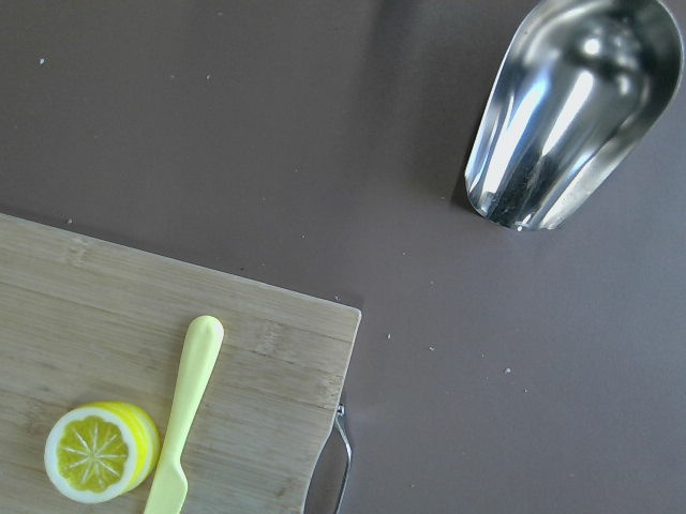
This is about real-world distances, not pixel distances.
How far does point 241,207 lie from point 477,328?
6.92 inches

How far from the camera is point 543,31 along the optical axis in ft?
0.957

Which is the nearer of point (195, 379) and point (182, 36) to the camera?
point (195, 379)

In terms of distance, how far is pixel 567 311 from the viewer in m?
0.325

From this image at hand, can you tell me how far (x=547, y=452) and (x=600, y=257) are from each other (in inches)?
5.24

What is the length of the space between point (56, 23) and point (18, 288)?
180 mm

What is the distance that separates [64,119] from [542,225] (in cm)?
32.3

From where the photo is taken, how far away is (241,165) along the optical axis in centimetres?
33.0

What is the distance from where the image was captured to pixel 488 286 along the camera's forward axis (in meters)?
0.327

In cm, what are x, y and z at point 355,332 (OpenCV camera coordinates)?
(0.7, 4.9, 31.4)

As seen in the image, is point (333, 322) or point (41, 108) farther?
point (41, 108)

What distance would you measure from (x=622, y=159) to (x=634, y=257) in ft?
0.229

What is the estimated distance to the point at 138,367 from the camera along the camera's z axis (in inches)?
12.44

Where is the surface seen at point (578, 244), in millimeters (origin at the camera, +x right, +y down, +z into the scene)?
(153, -7, 325)

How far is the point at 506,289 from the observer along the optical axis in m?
0.326

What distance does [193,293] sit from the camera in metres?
0.315

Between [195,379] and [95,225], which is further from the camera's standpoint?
[95,225]

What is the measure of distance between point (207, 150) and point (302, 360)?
15.2cm

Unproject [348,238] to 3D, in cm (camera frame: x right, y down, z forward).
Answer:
(0.3, -1.1, 32.9)

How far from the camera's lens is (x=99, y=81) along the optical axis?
333mm

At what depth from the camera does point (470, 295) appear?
327 millimetres
